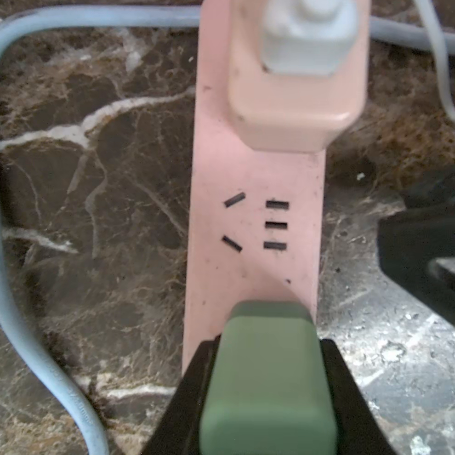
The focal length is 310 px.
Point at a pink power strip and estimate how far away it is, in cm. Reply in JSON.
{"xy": [257, 192], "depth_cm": 10.2}
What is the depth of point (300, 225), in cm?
10.1
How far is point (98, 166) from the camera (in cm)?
13.3
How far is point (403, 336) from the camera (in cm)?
12.8
